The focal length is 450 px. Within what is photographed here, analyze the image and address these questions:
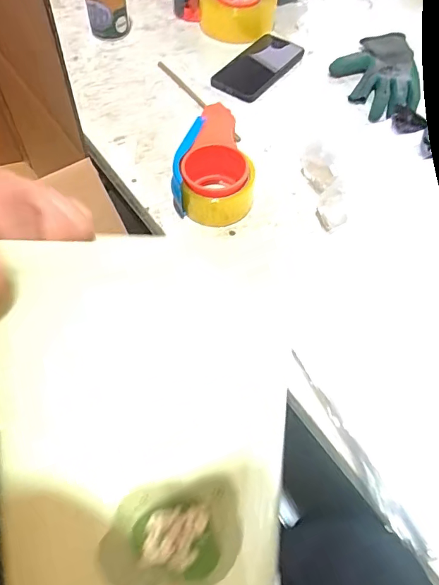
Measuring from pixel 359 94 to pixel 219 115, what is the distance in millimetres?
260

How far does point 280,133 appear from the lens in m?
0.643

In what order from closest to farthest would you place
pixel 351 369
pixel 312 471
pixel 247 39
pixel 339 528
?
pixel 339 528 → pixel 351 369 → pixel 312 471 → pixel 247 39

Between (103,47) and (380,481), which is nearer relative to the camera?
(380,481)

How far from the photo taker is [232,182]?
20.43 inches

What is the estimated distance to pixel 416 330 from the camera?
489mm

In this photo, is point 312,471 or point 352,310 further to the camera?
point 312,471

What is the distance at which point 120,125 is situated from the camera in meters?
0.650

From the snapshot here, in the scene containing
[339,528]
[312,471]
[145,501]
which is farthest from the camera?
[312,471]

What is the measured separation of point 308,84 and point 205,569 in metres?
0.712

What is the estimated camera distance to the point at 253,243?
20.72 inches

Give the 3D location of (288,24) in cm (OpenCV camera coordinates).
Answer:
(12.1, -47.1, 79.3)

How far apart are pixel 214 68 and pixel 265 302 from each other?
429 millimetres

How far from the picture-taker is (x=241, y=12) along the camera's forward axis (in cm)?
74.4

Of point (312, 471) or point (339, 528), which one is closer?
point (339, 528)

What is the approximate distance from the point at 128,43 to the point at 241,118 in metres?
0.266

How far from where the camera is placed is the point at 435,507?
39.6cm

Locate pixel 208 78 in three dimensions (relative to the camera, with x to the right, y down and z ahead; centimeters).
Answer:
(-1.7, -33.1, 69.8)

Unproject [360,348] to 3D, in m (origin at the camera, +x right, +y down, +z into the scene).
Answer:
(0.148, 0.059, 0.475)

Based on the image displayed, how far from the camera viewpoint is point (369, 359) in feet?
1.543

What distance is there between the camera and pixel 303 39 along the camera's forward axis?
2.552 feet

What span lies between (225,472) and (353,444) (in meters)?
0.266

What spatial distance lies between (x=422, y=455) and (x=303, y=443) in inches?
6.52
